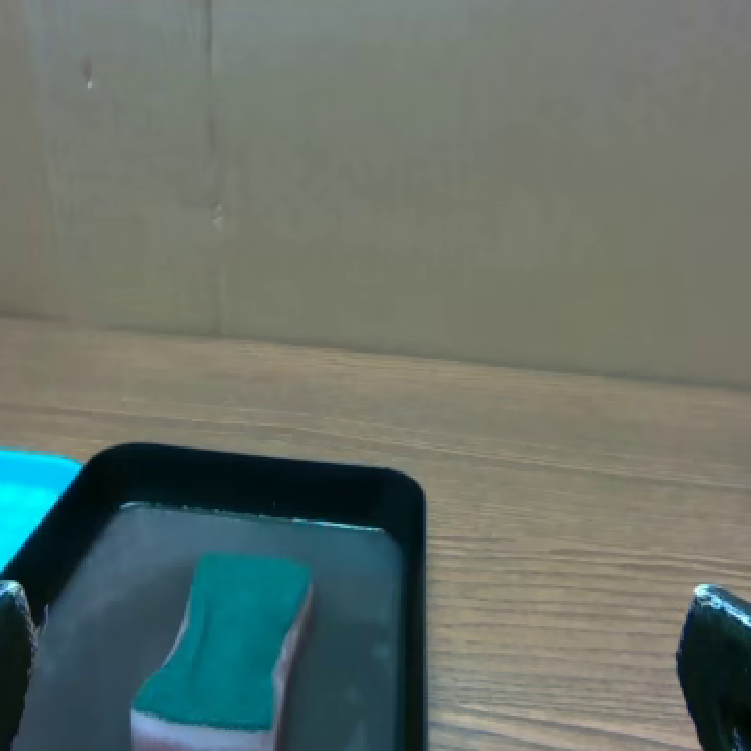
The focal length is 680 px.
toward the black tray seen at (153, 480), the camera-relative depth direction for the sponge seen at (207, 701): farther
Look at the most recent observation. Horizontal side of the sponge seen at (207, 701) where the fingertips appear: right
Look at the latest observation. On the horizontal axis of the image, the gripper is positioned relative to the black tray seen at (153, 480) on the right.
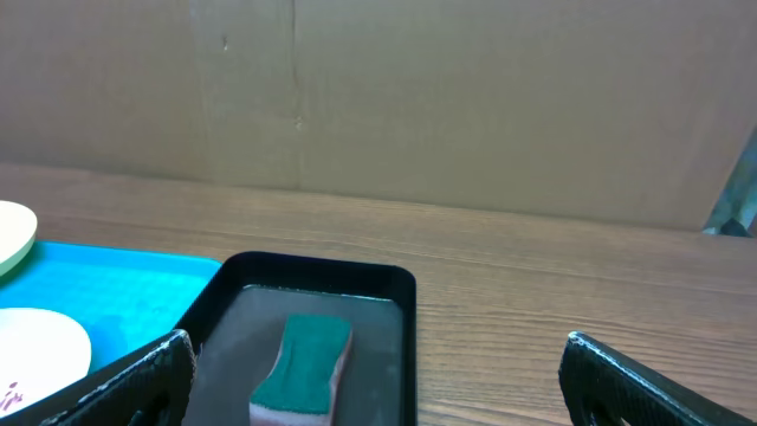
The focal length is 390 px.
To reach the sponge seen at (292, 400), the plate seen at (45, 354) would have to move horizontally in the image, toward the right.
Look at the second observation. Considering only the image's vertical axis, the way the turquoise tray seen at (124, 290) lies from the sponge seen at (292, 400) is up.
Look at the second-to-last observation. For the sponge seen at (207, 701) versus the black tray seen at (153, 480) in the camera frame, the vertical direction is down.
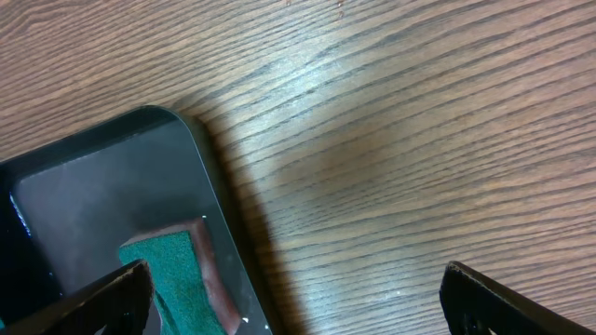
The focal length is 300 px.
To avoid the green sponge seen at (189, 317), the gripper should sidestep right.
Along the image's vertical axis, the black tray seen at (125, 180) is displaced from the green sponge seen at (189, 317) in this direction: up.
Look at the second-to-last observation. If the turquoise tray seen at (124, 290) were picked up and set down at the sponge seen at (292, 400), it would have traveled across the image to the right.
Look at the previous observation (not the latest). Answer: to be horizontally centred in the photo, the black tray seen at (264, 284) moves right.
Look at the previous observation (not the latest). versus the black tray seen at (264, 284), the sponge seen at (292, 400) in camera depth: closer
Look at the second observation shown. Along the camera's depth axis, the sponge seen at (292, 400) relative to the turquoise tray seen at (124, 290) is closer.
